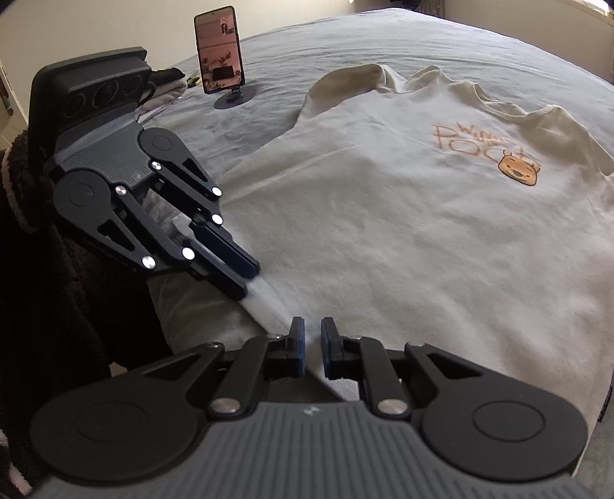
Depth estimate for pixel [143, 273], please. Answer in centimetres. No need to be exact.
15 cm
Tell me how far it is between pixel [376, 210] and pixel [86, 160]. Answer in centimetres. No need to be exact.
22 cm
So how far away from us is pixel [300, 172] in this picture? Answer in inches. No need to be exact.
10 in
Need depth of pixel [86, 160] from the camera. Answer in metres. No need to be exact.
0.14 m
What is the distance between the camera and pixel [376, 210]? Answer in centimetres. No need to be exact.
22 cm
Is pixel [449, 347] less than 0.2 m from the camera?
yes
